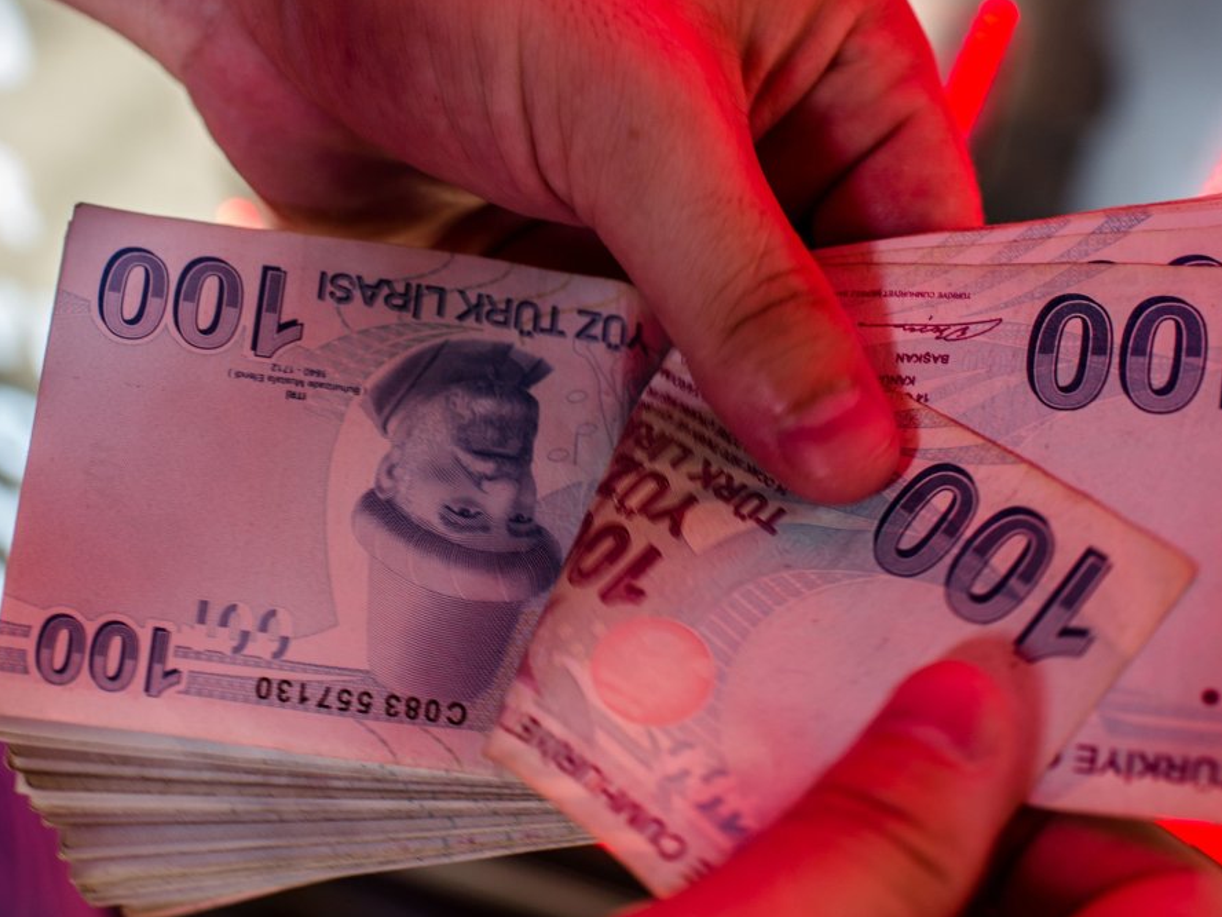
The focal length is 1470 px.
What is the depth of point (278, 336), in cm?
21.4
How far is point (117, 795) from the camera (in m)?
0.20
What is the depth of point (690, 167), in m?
0.17
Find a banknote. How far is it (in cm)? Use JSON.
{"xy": [801, 623], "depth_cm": 18.7}
